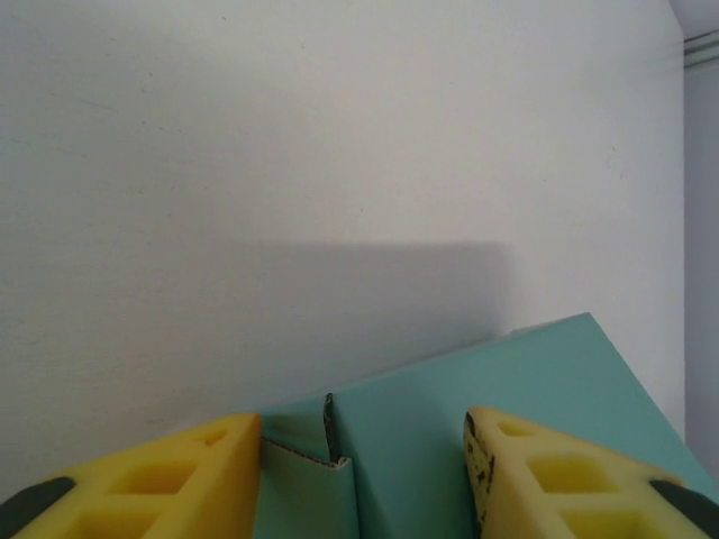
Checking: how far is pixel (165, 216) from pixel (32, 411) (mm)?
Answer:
45 mm
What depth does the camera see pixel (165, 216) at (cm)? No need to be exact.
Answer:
10 cm
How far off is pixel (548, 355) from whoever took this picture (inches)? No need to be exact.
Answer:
6 in
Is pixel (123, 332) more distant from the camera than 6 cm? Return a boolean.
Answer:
True
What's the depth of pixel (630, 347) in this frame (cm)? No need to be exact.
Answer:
37 cm
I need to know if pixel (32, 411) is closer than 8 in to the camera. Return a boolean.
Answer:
True
